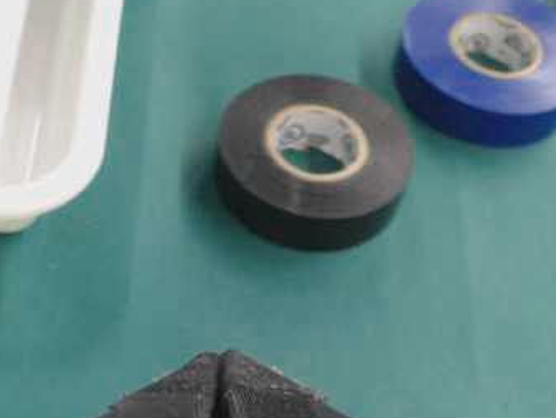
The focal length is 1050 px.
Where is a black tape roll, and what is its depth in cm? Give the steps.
Pixel: (291, 205)
Opposite edges: (218, 162), (413, 162)
Size in the image = 413 − 218 = 195 px
Physical size ≈ 6.9 cm
Depth = focal length × physical size / size in the image = 1050 × 6.9 / 195 = 37.2 cm
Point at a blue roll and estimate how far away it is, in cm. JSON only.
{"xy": [492, 65], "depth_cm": 41.4}
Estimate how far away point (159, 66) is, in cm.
40.6
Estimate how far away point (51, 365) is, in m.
0.326
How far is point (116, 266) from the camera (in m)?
0.350
